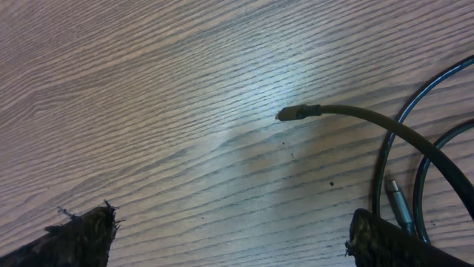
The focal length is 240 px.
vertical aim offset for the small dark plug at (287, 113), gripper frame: up by 0.8 centimeters
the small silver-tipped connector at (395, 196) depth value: 16.4 centimeters
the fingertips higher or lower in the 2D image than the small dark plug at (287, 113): lower
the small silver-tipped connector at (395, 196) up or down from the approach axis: down
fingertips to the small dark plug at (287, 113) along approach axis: 10.1 centimeters
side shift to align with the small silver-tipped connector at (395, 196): right by 11.0 centimeters
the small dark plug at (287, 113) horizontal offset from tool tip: right by 4.0 centimeters
